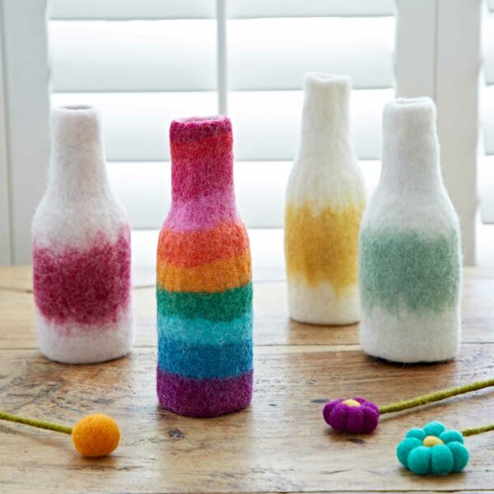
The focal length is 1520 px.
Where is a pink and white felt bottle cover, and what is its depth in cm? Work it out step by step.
Pixel: (81, 249)
Edge pixels: (74, 106), (86, 361)
Size in the image = sqrt((86 - 74)^2 + (361 - 106)^2) = 255 px
Physical size: about 18.6 cm
Depth = focal length * physical size / size in the image = 1520 * 18.6 / 255 = 110.9 cm
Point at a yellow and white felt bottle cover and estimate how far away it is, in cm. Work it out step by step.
Pixel: (324, 209)
Edge pixels: (322, 323), (327, 76)
Size in the image = sqrt((327 - 322)^2 + (323 - 76)^2) = 247 px
Physical size: about 19.5 cm
Depth = focal length * physical size / size in the image = 1520 * 19.5 / 247 = 120.0 cm
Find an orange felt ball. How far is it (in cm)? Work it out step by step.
Pixel: (95, 435)
Edge pixels: (72, 440), (118, 430)
Size in the image = sqrt((118 - 72)^2 + (440 - 430)^2) = 47 px
Physical size: about 3.0 cm
Depth = focal length * physical size / size in the image = 1520 * 3.0 / 47 = 97.0 cm
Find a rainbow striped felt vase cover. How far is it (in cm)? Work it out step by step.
Pixel: (203, 277)
Edge pixels: (201, 119), (206, 416)
Size in the image = sqrt((206 - 201)^2 + (416 - 119)^2) = 297 px
Physical size: about 19.8 cm
Depth = focal length * physical size / size in the image = 1520 * 19.8 / 297 = 101.3 cm
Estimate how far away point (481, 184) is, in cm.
141.2
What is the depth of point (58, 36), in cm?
138.9
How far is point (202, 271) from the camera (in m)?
1.01
